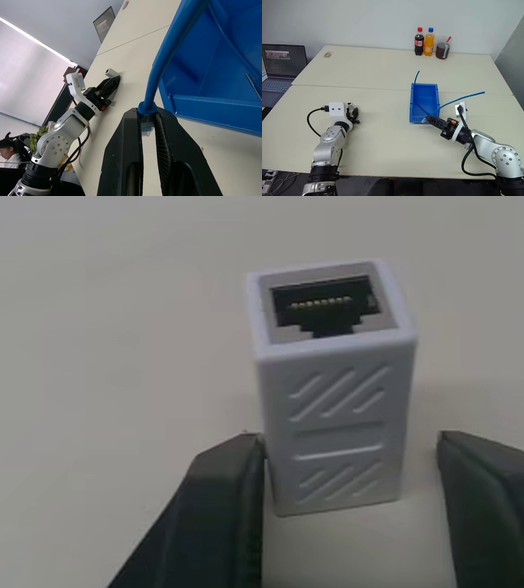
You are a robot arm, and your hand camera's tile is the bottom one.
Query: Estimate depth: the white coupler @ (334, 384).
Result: Around 3.4 inches
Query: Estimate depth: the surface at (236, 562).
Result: Around 2.7 inches
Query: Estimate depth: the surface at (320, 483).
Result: Around 3.8 inches
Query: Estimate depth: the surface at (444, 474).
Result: Around 3.8 inches
